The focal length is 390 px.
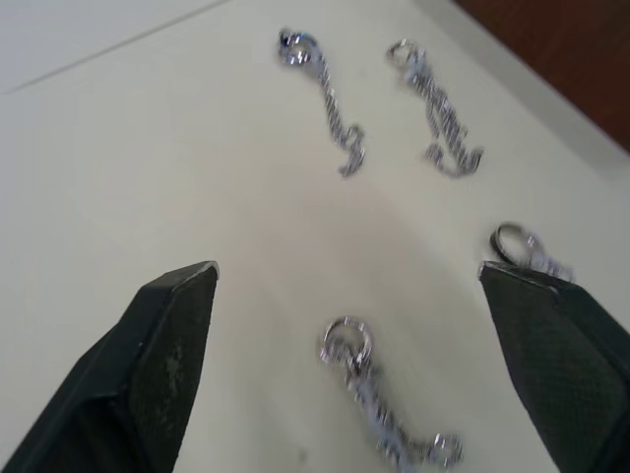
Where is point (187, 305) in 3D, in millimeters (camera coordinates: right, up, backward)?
(-26, -15, -80)

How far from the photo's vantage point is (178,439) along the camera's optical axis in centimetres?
7.2

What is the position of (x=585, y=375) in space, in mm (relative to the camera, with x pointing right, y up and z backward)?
(44, -23, -63)

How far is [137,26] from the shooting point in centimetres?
23.5

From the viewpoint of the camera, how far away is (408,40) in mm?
220

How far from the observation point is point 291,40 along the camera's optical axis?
215mm

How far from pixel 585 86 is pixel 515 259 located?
9.5 cm

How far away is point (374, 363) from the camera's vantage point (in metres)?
0.149

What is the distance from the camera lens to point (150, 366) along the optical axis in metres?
0.062

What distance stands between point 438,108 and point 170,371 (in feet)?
0.593

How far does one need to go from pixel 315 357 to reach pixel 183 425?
80 millimetres

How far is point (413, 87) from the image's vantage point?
0.205 m

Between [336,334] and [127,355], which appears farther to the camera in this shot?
[336,334]

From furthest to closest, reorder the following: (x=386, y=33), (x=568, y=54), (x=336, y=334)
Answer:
(x=386, y=33) → (x=568, y=54) → (x=336, y=334)

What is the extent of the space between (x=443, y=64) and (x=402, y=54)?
0.023 m

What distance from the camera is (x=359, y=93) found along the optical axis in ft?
0.676

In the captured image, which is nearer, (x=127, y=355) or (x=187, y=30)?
(x=127, y=355)

